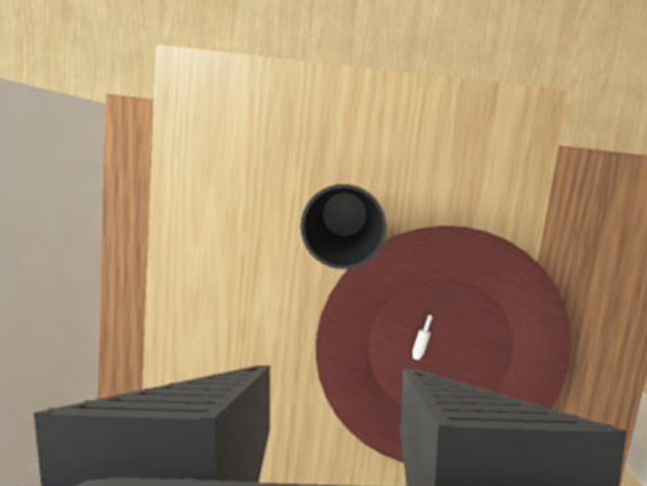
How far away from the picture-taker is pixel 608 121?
1.249m

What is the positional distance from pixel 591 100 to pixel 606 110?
46 mm

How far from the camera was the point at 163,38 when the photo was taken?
4.192 feet

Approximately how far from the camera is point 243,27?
126.4 centimetres

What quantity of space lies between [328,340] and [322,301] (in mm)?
40

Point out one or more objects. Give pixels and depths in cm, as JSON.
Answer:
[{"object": "plug", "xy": [422, 340], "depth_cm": 50.9}, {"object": "cup", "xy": [342, 226], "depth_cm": 50.6}, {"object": "plate", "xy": [470, 328], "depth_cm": 51.5}]

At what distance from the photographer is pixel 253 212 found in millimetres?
513

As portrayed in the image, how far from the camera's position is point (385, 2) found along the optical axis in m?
1.237

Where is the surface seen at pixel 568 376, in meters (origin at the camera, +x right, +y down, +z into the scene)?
(0.255, 0.139, 0.522)

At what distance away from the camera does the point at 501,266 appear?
496mm

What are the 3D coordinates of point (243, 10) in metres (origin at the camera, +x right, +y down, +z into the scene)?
(-0.190, -0.557, 1.258)

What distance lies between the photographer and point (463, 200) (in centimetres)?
50.0

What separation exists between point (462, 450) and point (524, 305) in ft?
1.550

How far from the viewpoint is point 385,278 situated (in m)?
0.506
